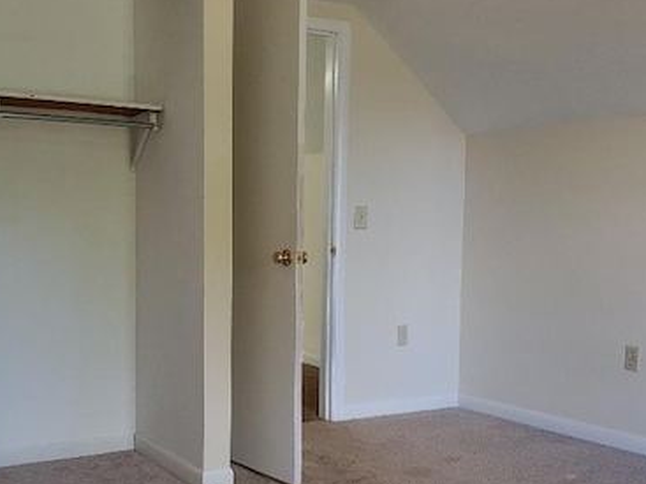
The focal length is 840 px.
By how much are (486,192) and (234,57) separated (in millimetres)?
1782

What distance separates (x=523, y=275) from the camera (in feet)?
14.4

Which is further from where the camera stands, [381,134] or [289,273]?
[381,134]

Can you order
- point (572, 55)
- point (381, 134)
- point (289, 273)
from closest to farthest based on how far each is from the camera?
point (289, 273) → point (572, 55) → point (381, 134)

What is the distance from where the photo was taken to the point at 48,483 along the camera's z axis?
3092mm

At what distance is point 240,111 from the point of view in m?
3.36

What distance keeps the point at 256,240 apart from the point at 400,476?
110 cm

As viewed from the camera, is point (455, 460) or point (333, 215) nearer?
point (455, 460)

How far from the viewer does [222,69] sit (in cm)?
308

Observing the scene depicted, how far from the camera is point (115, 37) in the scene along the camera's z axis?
11.6 ft

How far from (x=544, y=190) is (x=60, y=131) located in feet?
7.66

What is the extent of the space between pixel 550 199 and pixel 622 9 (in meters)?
1.08

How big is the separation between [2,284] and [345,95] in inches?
76.4

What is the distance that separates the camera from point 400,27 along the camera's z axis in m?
4.25

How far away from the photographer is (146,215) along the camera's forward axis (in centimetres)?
347

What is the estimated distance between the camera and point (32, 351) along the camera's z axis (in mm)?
3373

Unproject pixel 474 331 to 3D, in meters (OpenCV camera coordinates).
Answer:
(0.82, 0.49, 4.65)

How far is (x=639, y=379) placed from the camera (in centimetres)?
382

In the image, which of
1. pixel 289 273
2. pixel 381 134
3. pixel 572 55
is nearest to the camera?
pixel 289 273

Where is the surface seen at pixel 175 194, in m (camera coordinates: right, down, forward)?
(-0.57, -0.18, 3.24)

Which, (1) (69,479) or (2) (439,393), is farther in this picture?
(2) (439,393)

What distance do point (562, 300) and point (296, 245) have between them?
169cm

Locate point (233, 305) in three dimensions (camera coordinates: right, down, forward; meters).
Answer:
(-0.37, 0.26, 3.43)
